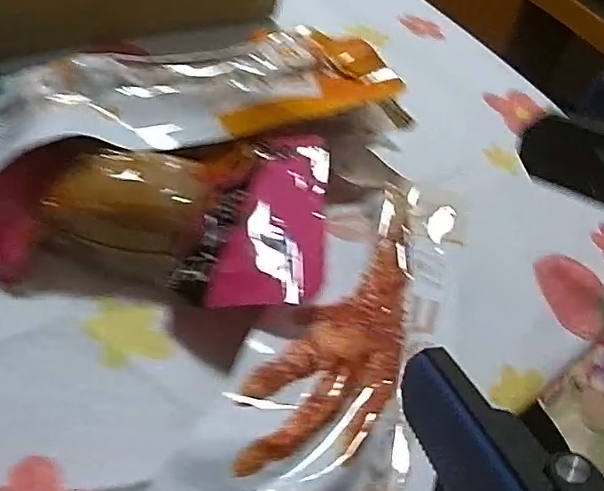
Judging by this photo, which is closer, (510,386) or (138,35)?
(510,386)

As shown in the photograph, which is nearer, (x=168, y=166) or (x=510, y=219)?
(x=168, y=166)

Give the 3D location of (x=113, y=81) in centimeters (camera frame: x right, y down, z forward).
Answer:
(-6.7, -5.9, 18.1)

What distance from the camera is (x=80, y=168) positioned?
0.541ft

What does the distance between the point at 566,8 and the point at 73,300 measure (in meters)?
1.334

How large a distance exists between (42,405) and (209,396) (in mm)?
52

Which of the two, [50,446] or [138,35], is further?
[138,35]

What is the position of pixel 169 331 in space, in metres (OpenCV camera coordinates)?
(-0.043, 0.029, 0.177)

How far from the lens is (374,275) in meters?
0.193

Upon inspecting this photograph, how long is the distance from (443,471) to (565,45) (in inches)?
64.00

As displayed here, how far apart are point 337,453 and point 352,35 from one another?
293 millimetres

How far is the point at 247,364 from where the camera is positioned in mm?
153

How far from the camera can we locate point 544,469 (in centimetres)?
7.8

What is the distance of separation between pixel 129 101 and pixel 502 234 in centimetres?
18.3

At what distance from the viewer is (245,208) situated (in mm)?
175

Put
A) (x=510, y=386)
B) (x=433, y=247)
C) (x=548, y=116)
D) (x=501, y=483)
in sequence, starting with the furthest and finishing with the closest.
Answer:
1. (x=433, y=247)
2. (x=510, y=386)
3. (x=548, y=116)
4. (x=501, y=483)

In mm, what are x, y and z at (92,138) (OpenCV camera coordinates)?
(-71, -36, 173)

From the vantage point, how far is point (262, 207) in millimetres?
177

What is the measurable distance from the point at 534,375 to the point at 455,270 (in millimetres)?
58

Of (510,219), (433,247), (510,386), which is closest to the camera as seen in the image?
(510,386)

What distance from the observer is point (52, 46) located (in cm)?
25.0

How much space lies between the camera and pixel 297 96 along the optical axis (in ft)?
0.670

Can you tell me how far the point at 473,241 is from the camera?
0.815 ft
